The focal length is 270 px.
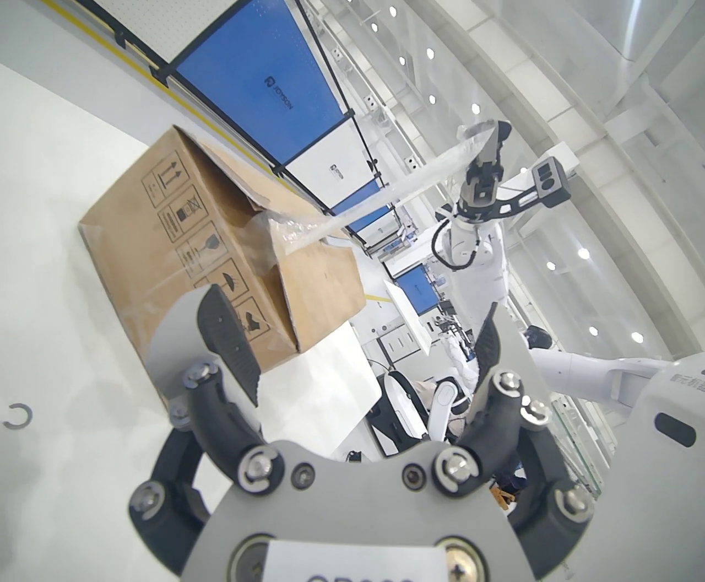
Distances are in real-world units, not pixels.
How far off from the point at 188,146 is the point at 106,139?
10.19 inches

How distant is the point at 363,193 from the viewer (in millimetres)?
4453

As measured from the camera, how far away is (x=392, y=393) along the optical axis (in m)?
1.947

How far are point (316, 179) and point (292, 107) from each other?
1140 millimetres

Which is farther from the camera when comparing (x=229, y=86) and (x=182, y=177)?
(x=229, y=86)

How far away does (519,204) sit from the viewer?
15.69 inches

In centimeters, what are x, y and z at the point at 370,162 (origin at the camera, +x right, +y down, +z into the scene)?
(16.1, -189.7, 385.0)

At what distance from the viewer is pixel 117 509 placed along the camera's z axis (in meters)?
0.184

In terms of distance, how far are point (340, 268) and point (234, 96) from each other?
262.1cm

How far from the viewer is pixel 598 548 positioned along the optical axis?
280 mm

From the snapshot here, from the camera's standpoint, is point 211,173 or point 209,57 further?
point 209,57

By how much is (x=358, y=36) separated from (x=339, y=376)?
288.23 inches

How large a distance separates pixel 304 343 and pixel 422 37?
7.256m

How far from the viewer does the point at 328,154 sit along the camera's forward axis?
330.0 cm

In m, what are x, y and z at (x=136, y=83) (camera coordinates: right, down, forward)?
(-1.408, -1.311, 1.522)

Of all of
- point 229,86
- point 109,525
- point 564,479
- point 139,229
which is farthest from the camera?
point 229,86

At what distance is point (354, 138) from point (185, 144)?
3.532 meters

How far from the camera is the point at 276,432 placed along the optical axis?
376 millimetres

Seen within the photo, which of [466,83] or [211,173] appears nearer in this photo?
[211,173]

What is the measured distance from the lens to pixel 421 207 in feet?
20.969

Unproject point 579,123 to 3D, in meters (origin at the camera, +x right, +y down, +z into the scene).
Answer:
(3.515, -2.687, 3.913)

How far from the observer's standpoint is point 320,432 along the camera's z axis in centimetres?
47.1

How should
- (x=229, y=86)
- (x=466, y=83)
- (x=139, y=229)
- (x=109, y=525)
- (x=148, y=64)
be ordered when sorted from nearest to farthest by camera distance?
1. (x=109, y=525)
2. (x=139, y=229)
3. (x=148, y=64)
4. (x=229, y=86)
5. (x=466, y=83)
